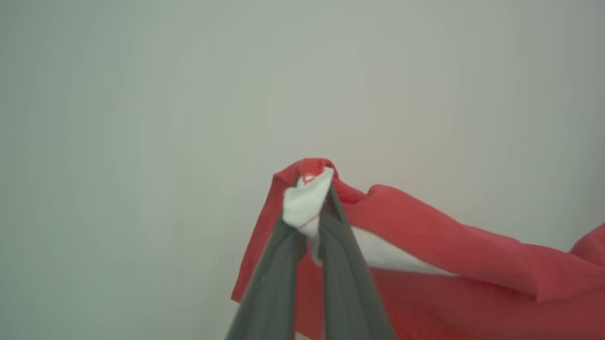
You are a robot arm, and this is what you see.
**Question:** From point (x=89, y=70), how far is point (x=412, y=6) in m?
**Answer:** 0.408 m or so.

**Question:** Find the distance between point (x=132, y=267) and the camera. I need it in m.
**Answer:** 0.263 m from the camera.

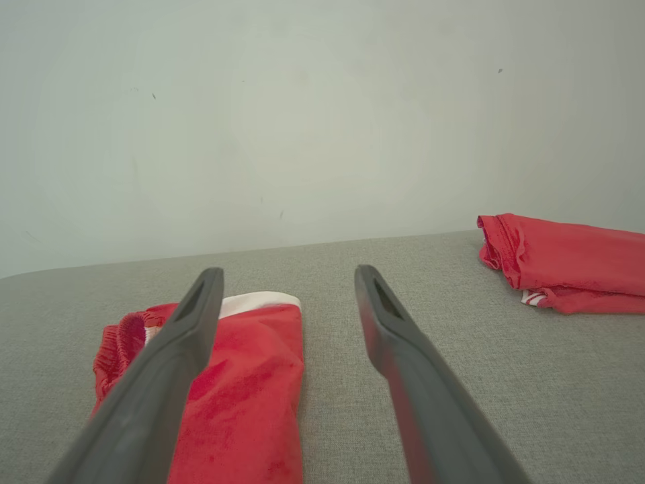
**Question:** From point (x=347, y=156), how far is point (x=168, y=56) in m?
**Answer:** 0.344 m or so.

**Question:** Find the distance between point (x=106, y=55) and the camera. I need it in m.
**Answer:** 0.550 m from the camera.

